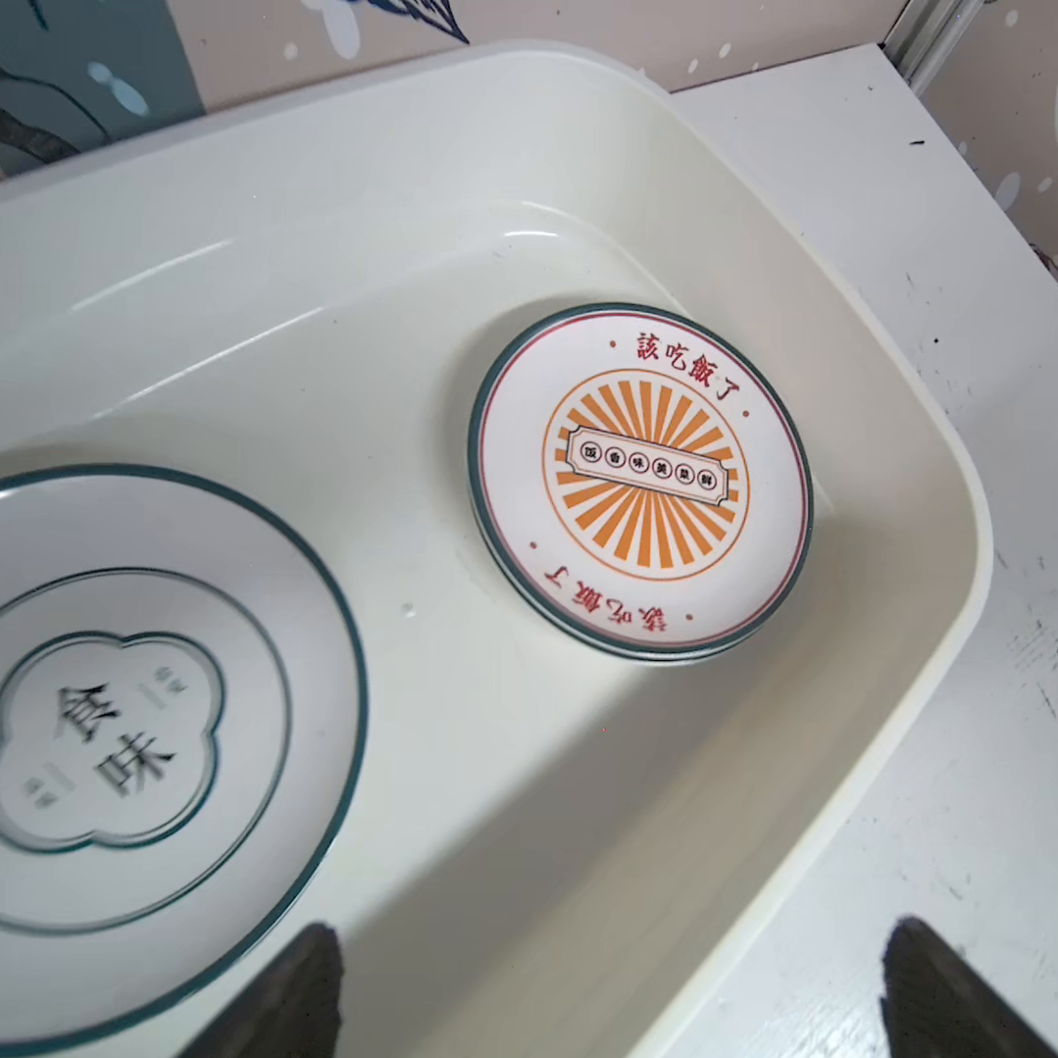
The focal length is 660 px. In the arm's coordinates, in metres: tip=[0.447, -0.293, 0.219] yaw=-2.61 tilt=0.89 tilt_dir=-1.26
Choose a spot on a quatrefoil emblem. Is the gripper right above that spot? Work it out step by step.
Quatrefoil emblem: at (49, 743)
Spot straight below the gripper: (477, 900)
Gap right in the picture ≈ -0.153 m
Gap up in the picture ≈ 0.050 m
Picture right, in the arm's axes = (cos(yaw), sin(yaw)) = (cos(-2.61), sin(-2.61)) = (-0.862, -0.507)
Picture up, in the arm's axes = (-sin(yaw), cos(yaw)) = (0.507, -0.862)
Move = gap right * picture right + gap up * picture up = -0.153 * (-0.862, -0.507) + 0.050 * (0.507, -0.862) = (0.157, 0.034) m
Target = tip + move = (0.447, -0.293) + (0.157, 0.034) = (0.604, -0.259) m
Distance to move = sqrt(0.157^2 + 0.034^2) = 0.161 m
Lined up (within 0.02 m)? 0.161 >= 0.02, so no
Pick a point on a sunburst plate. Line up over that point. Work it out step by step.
Sunburst plate: at (640, 478)
Spot straight below the gripper: (477, 900)
Gap right in the picture ≈ 0.070 m
Gap up in the picture ≈ 0.185 m
Picture right, in the arm's axes = (cos(yaw), sin(yaw)) = (cos(-2.61), sin(-2.61)) = (-0.862, -0.507)
Picture up, in the arm's axes = (-sin(yaw), cos(yaw)) = (0.507, -0.862)
Move = gap right * picture right + gap up * picture up = 0.070 * (-0.862, -0.507) + 0.185 * (0.507, -0.862) = (0.033, -0.195) m
Target = tip + move = (0.447, -0.293) + (0.033, -0.195) = (0.480, -0.488) m
Distance to move = sqrt(0.033^2 + (-0.195)^2) = 0.198 m
Lined up before the move (within 0.02 m)? 0.198 >= 0.02, so no
